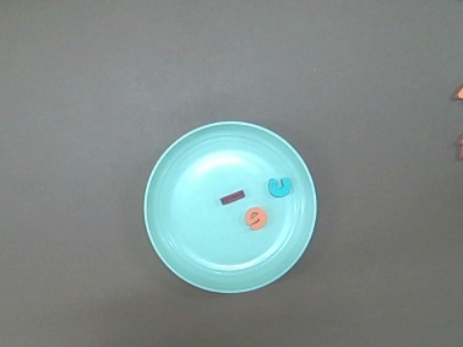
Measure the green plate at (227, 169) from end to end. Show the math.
Actual span ≈ 19.7 cm
Edge pixels: (145, 207), (316, 207)
Span in pixels = 316 - 145 = 171 px
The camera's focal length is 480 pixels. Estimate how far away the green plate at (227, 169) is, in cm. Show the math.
Distance from the camera = focal length · actual span / span in pixels = 480 · 19.7 / 171 = 55.3 cm
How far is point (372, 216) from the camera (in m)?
0.563
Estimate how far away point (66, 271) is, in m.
0.581
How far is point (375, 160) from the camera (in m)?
0.558
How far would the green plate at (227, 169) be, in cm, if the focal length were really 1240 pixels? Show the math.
Distance from the camera = focal length · actual span / span in pixels = 1240 · 19.7 / 171 = 142.9 cm
